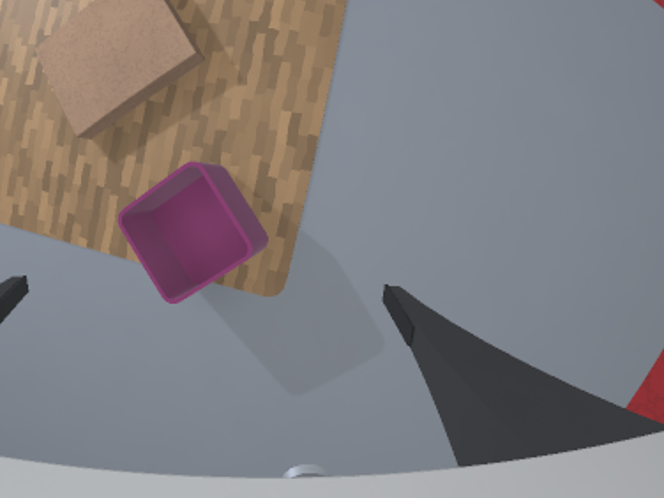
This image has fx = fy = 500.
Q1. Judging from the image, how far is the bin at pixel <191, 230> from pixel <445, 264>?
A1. 25.4cm

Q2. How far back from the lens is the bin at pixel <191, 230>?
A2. 48.9cm

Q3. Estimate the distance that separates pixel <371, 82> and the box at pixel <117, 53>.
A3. 25.2cm

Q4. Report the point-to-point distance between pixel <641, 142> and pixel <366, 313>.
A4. 34.4cm

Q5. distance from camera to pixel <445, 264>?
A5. 48.3cm

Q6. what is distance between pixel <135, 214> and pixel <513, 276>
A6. 37.1cm

